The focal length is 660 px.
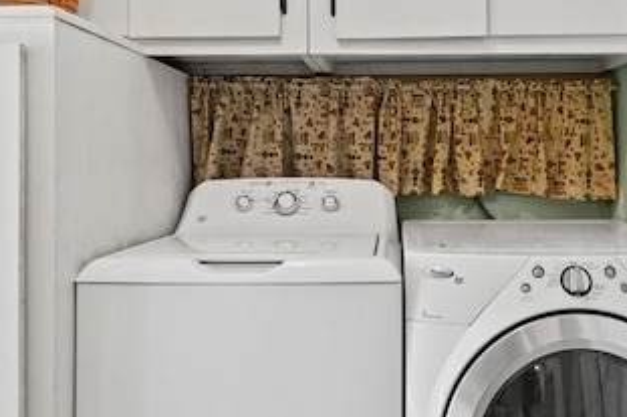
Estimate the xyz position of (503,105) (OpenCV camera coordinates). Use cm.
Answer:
(59, -32, 199)

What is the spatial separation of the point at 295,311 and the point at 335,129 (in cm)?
85

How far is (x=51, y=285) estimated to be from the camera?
1.32 meters

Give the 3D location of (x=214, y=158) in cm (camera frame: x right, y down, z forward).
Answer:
(-29, -16, 207)

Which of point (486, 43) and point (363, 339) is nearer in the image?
point (363, 339)

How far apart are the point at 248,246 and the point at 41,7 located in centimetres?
66

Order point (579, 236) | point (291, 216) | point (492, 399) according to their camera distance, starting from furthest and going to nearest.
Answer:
1. point (291, 216)
2. point (579, 236)
3. point (492, 399)

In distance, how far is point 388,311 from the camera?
1.33 meters

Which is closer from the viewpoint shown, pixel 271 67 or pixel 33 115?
pixel 33 115

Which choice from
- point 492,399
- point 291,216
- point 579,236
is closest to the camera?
point 492,399

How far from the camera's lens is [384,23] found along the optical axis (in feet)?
5.47

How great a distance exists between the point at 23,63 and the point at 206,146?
86cm

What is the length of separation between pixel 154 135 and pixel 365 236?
2.04 ft

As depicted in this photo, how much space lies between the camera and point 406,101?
6.68ft

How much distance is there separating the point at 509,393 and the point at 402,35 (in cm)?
90

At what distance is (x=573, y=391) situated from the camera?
1288mm

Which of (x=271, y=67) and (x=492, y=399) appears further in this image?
(x=271, y=67)

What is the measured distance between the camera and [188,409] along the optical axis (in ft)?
4.55

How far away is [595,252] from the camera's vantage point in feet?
4.31

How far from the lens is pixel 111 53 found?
1.54 metres

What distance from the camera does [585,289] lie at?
1260 mm

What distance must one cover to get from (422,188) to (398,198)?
10 centimetres

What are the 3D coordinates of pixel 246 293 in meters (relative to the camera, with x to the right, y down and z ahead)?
(-0.13, 0.16, 1.36)
